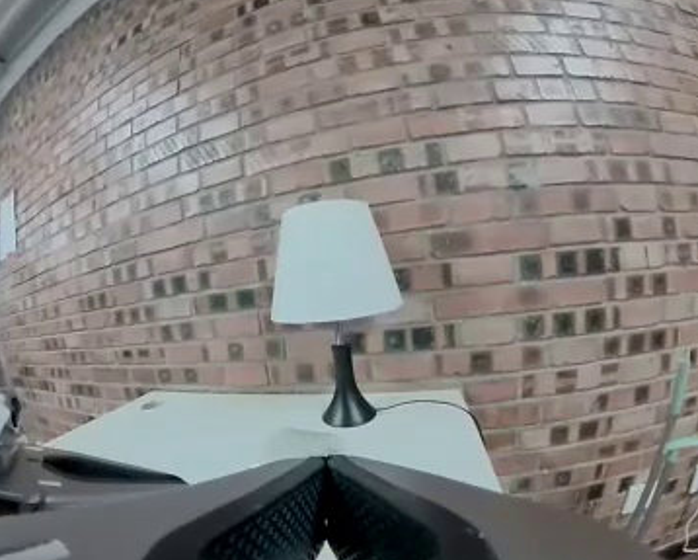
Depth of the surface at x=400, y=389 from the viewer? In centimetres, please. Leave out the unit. 56.1
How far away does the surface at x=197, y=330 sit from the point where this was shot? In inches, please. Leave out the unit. 25.5
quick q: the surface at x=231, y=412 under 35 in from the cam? yes
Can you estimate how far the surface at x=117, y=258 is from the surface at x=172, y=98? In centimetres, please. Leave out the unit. 46.3
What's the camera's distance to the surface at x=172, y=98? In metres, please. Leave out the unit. 0.650
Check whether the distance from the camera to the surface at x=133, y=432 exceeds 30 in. no
